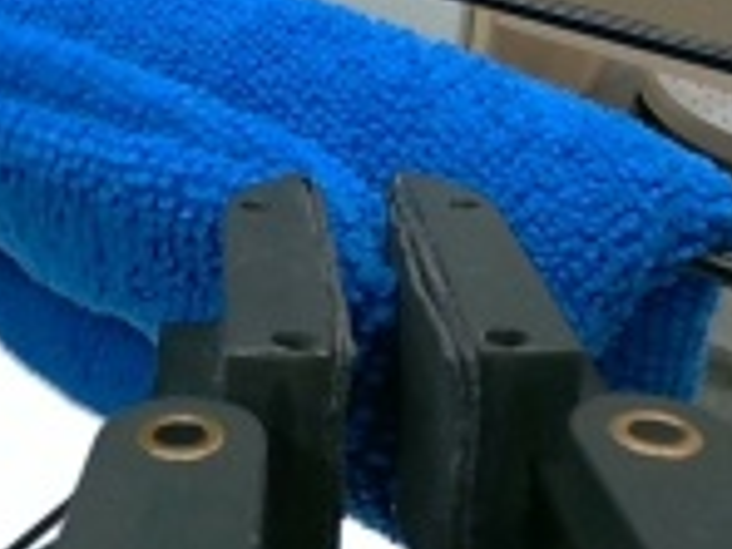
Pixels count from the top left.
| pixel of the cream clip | Can't see any cream clip |
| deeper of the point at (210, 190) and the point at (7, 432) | The point at (7, 432) |
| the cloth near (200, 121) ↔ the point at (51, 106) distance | 22 millimetres |
